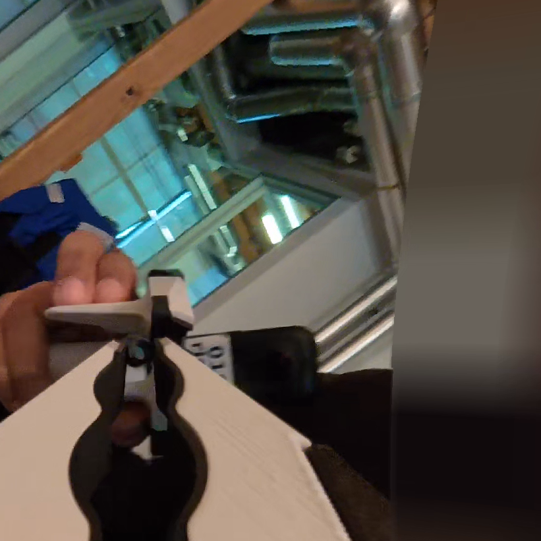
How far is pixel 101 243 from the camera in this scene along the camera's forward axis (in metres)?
0.26

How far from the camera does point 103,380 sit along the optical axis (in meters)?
0.11

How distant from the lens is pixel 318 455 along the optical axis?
0.306ft

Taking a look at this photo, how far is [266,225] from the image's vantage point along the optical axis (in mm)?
4923

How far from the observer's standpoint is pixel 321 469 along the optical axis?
0.295 ft

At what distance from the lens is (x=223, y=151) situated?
5063 mm

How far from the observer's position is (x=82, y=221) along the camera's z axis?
246.4 cm
